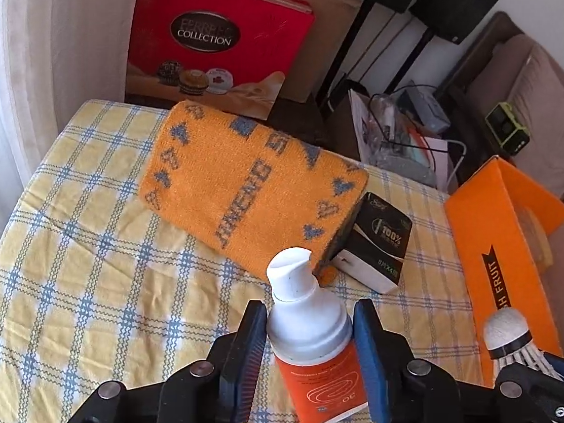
- How wide should I open the fingers to get around the orange towel seen at (256,192)?
[A] 0.167 m [B] 0.082 m
- [B] 0.082 m
- Which is further into the scene, the orange towel seen at (256,192) or the shuttlecock seen at (506,334)?
[A] the orange towel [B] the shuttlecock
- [A] the orange towel
